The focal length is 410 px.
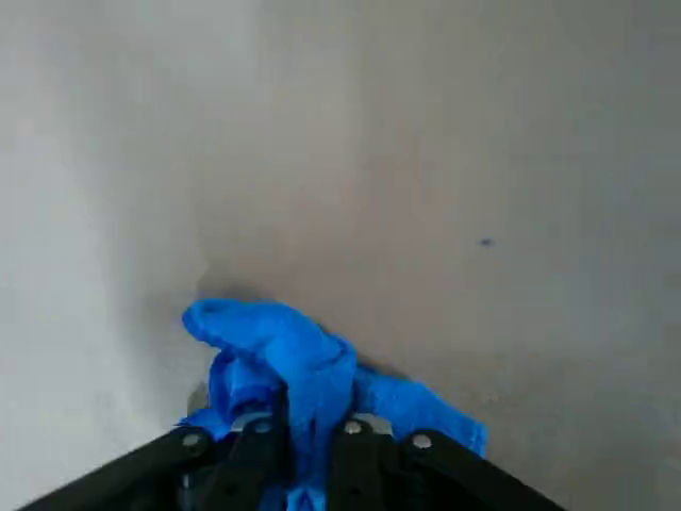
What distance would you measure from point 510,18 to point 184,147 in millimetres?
117

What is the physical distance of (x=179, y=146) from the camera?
0.465 feet

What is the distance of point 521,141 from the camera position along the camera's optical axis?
14.4 centimetres

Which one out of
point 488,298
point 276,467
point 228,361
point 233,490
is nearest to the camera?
point 233,490

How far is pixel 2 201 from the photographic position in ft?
0.47

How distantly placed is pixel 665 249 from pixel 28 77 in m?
0.23

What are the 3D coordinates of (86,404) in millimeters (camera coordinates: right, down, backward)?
(-102, 57, -163)

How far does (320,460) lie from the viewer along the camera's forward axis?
0.11 metres

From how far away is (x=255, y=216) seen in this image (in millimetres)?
148

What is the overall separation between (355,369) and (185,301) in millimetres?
68

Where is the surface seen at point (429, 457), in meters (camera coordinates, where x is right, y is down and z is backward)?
(0.021, 0.047, -0.098)

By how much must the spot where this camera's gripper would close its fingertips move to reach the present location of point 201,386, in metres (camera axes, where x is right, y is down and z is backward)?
(-0.047, -0.001, -0.006)

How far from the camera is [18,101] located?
0.455 ft

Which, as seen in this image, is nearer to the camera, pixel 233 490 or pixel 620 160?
pixel 233 490

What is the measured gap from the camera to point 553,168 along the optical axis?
0.15 m

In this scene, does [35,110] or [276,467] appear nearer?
[276,467]

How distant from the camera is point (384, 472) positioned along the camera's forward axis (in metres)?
0.08

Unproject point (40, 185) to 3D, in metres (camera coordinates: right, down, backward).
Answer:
(-0.106, -0.027, -0.144)

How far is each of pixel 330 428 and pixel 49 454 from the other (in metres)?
0.13

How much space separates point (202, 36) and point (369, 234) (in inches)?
3.40

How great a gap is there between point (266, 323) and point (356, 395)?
37 millimetres

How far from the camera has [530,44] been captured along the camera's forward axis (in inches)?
5.38

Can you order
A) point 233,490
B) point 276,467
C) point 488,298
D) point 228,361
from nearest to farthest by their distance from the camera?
point 233,490, point 276,467, point 228,361, point 488,298

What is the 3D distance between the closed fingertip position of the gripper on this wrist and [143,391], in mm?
71

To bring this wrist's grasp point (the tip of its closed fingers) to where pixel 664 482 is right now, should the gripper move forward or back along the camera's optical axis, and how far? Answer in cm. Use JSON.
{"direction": "forward", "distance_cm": 1.9}

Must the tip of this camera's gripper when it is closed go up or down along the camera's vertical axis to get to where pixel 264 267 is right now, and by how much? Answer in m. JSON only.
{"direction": "up", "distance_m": 0.048}
